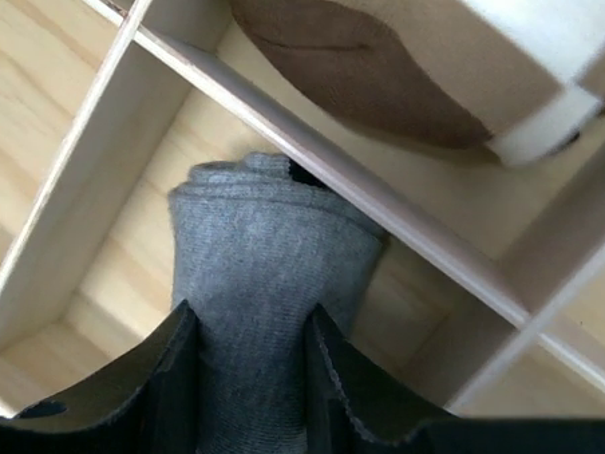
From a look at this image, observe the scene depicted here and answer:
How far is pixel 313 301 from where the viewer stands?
12.8 cm

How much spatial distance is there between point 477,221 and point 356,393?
0.087m

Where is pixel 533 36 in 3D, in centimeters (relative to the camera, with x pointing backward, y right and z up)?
(-9.8, 4.2, 3.5)

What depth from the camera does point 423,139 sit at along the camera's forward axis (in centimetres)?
12.3

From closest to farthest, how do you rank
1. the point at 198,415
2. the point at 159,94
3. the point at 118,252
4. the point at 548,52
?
the point at 548,52 → the point at 198,415 → the point at 159,94 → the point at 118,252

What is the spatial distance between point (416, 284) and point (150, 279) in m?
0.088

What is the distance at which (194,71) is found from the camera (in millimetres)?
115

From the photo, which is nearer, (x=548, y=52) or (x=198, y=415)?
(x=548, y=52)

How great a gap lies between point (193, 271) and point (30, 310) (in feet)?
0.219

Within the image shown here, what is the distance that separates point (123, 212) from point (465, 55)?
11.9 centimetres

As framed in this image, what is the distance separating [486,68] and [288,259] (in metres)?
0.058

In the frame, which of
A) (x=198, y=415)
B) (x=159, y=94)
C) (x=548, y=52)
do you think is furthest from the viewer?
(x=159, y=94)

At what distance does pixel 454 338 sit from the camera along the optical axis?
0.465 feet

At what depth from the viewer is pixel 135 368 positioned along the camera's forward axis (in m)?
0.091

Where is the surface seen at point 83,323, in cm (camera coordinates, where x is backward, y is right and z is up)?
(-18.5, -8.0, -3.5)

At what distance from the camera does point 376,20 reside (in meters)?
0.107

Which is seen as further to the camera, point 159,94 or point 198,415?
point 159,94

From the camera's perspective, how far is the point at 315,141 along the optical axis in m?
0.134

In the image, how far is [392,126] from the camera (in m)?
0.121

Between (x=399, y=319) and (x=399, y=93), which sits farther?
(x=399, y=319)

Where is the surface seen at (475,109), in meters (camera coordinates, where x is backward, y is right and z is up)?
(-0.110, 0.035, 0.024)

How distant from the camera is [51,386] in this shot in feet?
0.520

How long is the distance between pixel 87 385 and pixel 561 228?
11.1 cm
